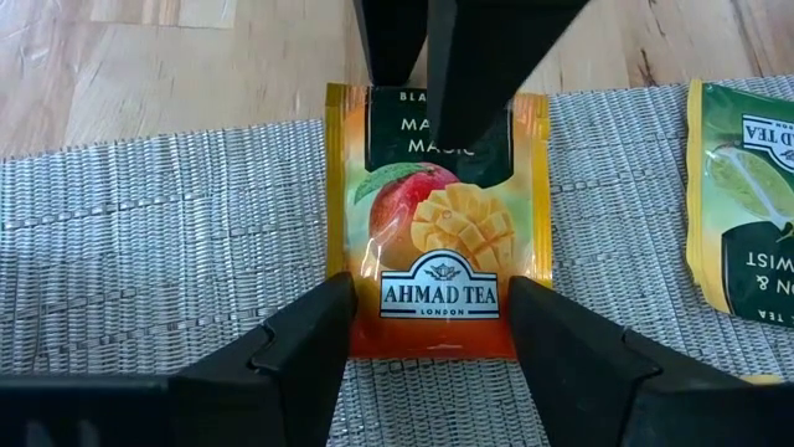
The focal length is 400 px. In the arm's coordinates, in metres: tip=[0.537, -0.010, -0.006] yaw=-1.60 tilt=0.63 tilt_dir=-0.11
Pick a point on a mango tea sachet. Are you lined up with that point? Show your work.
Mango tea sachet: pixel (433, 248)
Going straight down, the gripper lands at: (437, 296)
Error right in the image ≈ -0.002 m
Error up in the image ≈ 0.011 m
Image right, in the arm's axes = (cos(yaw), sin(yaw)) = (cos(-1.60), sin(-1.60)) = (-0.029, -1.000)
Image up, in the arm's axes = (-sin(yaw), cos(yaw)) = (1.000, -0.029)
Move = error right × image right + error up × image up = -0.002 × (-0.029, -1.000) + 0.011 × (1.000, -0.029) = (0.011, 0.002) m
New position = tip + move = (0.537, -0.010) + (0.011, 0.002) = (0.548, -0.008) m
Length of the move = √(0.011² + 0.002²) = 0.011 m
Lined up (within 0.02 m)? 0.011 < 0.02, so yes
